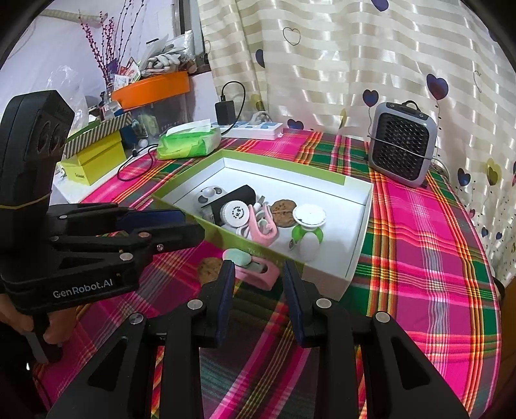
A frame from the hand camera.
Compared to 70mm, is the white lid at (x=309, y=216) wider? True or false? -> false
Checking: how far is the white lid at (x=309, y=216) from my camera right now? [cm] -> 18.0cm
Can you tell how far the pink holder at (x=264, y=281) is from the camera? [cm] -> 15.1cm
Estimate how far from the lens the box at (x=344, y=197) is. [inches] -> 9.6in
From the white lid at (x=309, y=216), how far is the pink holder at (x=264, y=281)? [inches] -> 2.9in
